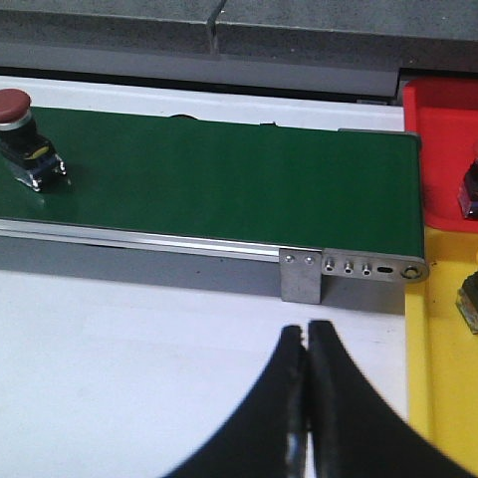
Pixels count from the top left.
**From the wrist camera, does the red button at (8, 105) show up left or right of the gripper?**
left

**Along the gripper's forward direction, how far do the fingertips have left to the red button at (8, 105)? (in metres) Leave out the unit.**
0.267

